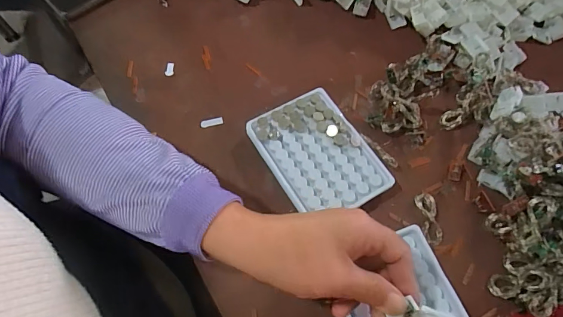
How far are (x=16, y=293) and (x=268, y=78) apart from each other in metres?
0.304

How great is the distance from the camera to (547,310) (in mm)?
302

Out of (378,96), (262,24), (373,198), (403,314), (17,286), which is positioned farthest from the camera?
(262,24)

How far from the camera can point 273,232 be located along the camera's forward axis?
252 millimetres

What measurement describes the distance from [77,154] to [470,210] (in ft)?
1.160

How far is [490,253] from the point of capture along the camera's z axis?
349mm

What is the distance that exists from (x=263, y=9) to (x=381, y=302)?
378 millimetres

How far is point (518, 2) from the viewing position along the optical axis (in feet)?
1.520

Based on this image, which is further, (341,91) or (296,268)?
(341,91)

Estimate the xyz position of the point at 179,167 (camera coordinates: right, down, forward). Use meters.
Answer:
(-0.076, 0.007, 0.275)

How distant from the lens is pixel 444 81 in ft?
1.420

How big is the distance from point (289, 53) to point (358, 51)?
0.278 ft

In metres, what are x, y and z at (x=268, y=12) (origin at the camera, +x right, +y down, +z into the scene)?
(-0.017, -0.188, 0.480)

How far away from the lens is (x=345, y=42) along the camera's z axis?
1.496 feet

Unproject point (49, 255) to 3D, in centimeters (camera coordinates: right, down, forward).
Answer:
(-15.4, 6.5, 24.8)

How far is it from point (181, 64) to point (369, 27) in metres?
0.236

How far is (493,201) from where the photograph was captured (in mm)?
365

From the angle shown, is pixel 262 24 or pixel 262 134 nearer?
pixel 262 134

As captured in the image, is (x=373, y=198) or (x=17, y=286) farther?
(x=373, y=198)

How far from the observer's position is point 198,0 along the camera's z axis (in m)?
0.483

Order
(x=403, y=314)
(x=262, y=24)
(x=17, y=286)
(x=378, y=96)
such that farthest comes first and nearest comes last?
(x=262, y=24) > (x=378, y=96) > (x=403, y=314) > (x=17, y=286)

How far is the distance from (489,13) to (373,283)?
0.382 meters

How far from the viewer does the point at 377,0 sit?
48.6 cm
